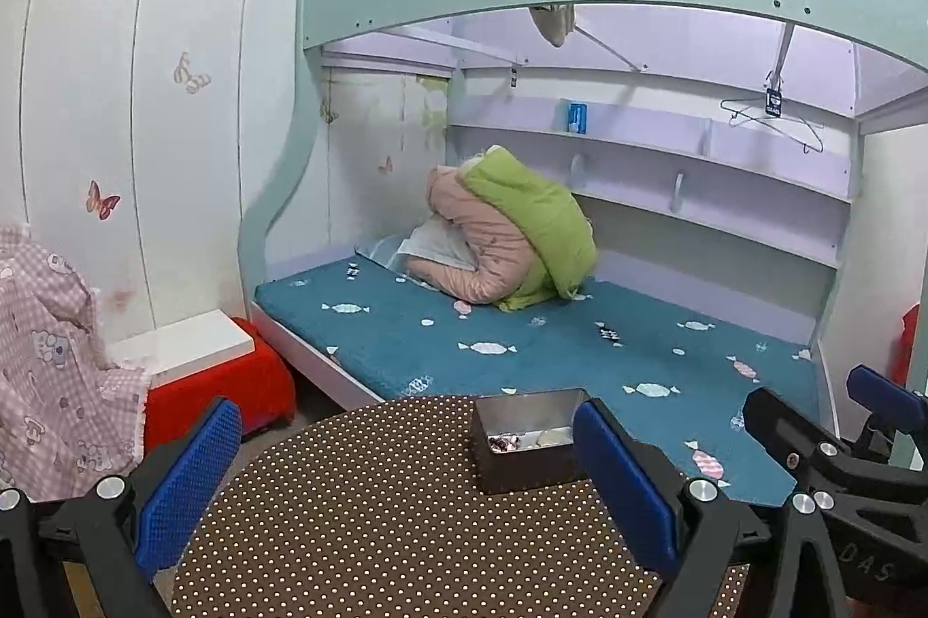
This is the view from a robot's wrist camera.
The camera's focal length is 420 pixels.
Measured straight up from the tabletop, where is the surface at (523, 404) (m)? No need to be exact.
roughly 0.05 m
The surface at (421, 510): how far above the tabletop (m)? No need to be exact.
roughly 0.00 m
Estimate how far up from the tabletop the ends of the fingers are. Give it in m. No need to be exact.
roughly 0.28 m
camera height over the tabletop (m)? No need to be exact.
roughly 0.36 m
